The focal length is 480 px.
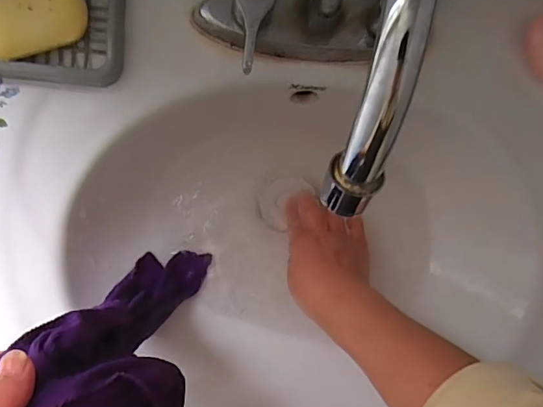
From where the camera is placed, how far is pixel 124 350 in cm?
28.9

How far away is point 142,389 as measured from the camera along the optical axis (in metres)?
0.24

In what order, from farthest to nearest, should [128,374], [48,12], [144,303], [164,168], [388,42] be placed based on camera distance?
[164,168] > [144,303] > [48,12] > [128,374] > [388,42]

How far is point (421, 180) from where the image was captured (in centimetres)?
46.5

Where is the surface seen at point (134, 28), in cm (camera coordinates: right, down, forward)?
(-10.5, -13.2, 37.5)

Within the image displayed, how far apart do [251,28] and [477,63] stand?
20.3 centimetres

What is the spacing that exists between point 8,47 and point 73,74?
4.4 centimetres

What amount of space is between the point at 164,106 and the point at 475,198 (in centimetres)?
28.3

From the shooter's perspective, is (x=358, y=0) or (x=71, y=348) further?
(x=358, y=0)

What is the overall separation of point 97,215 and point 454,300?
0.33 meters

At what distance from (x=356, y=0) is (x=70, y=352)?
1.010ft

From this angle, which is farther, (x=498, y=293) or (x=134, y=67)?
(x=498, y=293)

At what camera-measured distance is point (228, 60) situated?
38.2 cm

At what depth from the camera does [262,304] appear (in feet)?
1.52

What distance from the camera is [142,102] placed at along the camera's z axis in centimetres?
38.5

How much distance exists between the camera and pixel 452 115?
0.44 m

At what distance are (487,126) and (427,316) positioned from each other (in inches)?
7.17

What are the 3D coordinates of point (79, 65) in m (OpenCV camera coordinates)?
(-0.145, -0.103, 0.369)

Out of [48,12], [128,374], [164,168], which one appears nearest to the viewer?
[128,374]

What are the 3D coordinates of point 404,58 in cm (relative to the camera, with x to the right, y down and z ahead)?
(4.4, -4.8, 16.4)

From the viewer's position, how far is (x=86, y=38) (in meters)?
0.37

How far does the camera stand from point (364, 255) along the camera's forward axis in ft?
1.44
